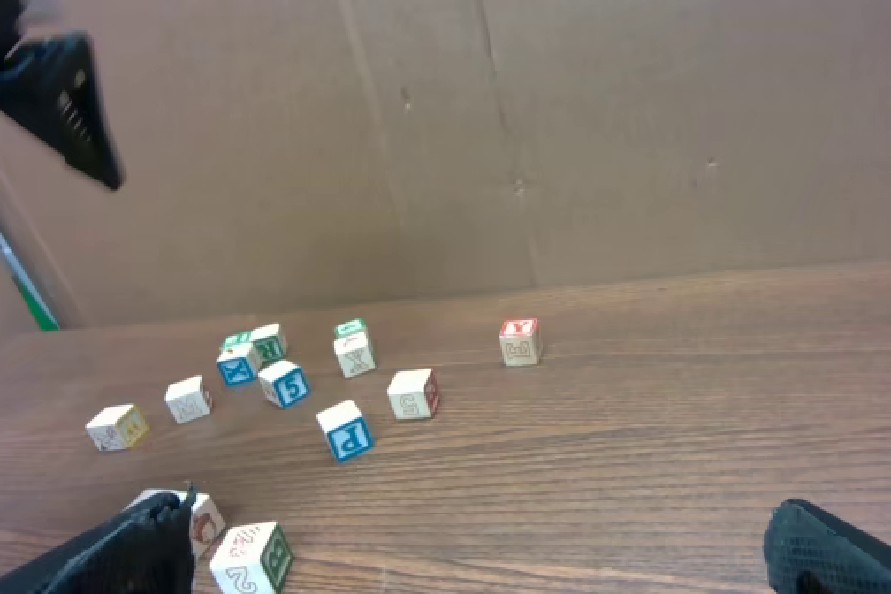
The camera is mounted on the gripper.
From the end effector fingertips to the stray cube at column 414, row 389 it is thirty-six centimetres.
